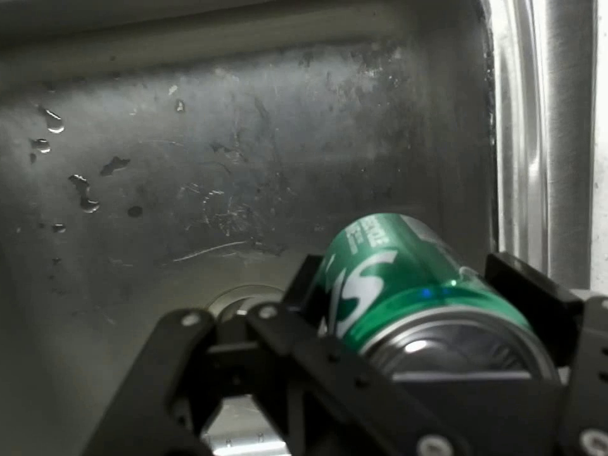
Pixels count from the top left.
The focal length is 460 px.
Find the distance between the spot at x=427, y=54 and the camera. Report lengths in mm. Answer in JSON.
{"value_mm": 325}
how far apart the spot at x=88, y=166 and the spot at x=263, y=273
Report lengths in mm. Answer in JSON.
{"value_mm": 166}
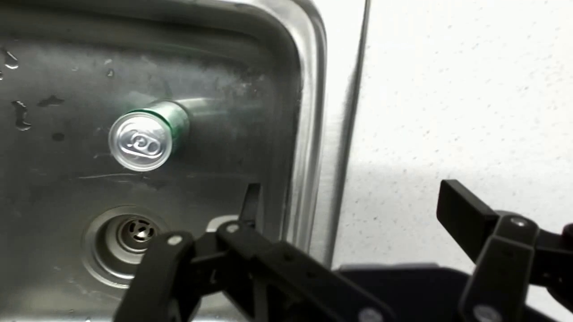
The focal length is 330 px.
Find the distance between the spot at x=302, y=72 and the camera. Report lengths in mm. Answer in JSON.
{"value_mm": 278}
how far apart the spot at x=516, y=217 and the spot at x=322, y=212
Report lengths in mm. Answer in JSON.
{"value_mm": 197}
